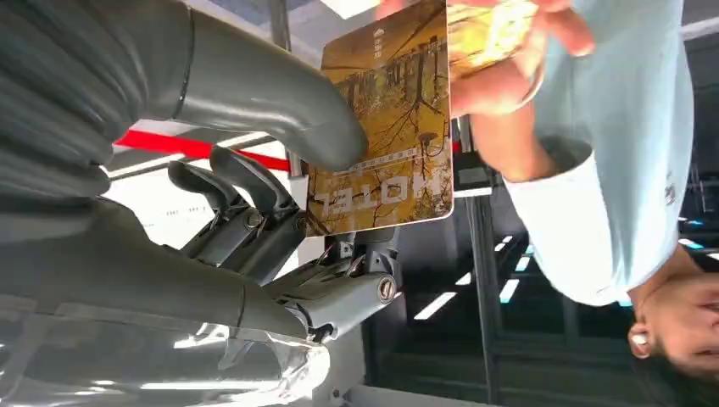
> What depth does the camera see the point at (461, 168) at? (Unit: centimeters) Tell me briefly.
Relative to the camera, the point at (461, 168) sits at a depth of 107.5 cm.
